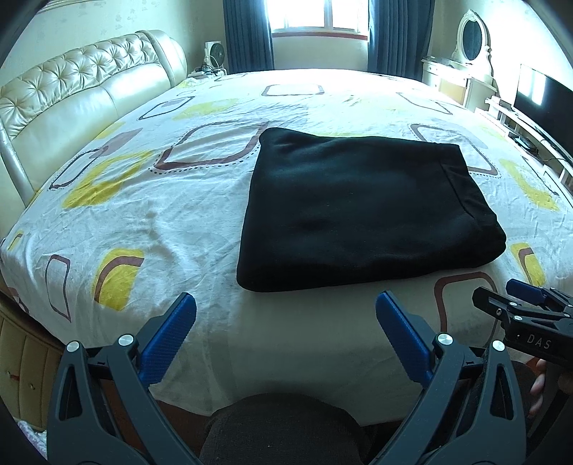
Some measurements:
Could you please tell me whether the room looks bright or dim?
The room looks bright, with daylight coming in through the window.
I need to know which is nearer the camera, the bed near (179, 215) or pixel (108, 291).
pixel (108, 291)
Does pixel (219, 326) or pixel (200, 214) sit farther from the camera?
pixel (200, 214)
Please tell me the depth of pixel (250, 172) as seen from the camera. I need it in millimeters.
304 mm
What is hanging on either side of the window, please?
Dark blue curtains
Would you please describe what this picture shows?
A gripper with blue-edged fingers faces a bed with a patterned sheet and a dark, folded-looking fabric item on it, in a bedroom with a window, curtains and a mirror.
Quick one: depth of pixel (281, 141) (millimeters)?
270 mm
